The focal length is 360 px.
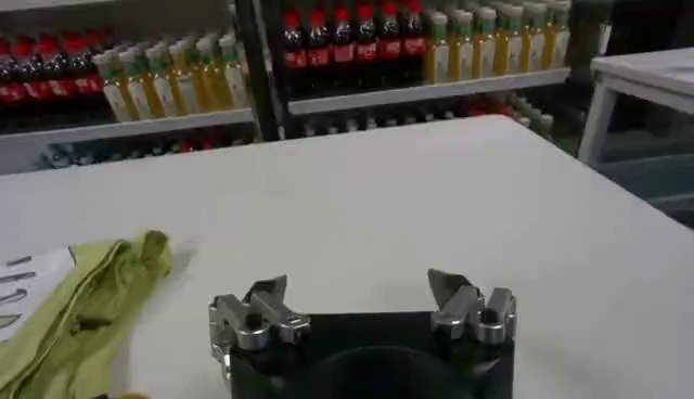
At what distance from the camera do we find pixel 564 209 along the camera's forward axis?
398 millimetres

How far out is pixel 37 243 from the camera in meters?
0.434

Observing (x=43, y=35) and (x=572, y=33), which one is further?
(x=43, y=35)

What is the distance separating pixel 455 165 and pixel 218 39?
92.3 centimetres

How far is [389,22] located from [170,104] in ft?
2.326

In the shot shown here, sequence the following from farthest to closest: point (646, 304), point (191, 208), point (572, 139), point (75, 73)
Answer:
point (572, 139) → point (75, 73) → point (191, 208) → point (646, 304)

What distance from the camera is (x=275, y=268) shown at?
1.173 ft

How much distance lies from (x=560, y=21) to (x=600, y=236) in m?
1.003

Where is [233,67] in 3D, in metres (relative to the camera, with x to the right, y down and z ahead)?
(-0.353, -0.415, 1.072)

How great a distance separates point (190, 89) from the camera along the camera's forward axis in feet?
3.556

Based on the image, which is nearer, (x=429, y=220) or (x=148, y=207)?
(x=429, y=220)

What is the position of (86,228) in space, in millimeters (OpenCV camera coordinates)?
(-339, 28, 454)

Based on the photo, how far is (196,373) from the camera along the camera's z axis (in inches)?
10.35

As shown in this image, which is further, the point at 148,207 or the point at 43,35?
the point at 43,35

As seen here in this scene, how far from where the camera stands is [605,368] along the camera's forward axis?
239 mm

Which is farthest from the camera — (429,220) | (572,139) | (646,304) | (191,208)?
(572,139)

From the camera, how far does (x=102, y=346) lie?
28.8 centimetres

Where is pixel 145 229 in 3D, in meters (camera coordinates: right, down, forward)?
(-0.253, 0.028, 0.439)

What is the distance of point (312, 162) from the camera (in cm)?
56.3

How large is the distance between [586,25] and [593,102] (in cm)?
23.1

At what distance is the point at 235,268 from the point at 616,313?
0.335 meters

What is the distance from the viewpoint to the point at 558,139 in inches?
49.27

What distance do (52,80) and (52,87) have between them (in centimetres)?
1.9
